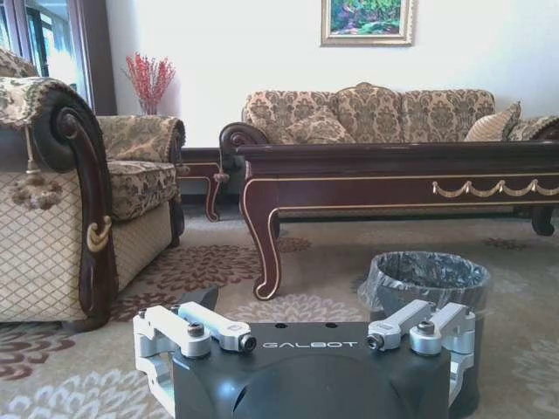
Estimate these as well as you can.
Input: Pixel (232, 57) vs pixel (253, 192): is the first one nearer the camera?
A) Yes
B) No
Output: B
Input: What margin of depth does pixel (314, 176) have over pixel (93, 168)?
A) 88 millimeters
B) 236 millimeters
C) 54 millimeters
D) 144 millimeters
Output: D
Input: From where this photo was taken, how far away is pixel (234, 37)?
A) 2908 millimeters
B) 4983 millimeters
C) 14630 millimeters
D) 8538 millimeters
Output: A
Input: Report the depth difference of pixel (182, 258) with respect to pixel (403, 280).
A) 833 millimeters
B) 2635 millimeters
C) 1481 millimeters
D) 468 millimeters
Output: A
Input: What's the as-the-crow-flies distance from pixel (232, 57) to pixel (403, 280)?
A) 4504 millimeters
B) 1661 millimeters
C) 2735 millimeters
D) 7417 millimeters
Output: C
